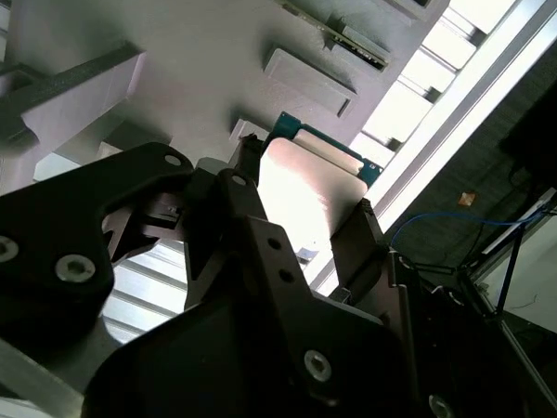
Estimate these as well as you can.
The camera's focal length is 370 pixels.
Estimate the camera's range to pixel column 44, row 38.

21.5 cm.

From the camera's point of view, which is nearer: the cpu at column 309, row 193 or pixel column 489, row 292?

The cpu at column 309, row 193.

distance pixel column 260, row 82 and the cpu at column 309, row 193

11.3 cm.

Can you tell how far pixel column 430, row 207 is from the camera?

124.5 cm.

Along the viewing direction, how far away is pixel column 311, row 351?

6.5 cm.

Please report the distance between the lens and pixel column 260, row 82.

22.7 cm.

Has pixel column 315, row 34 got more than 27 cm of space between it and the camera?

No.

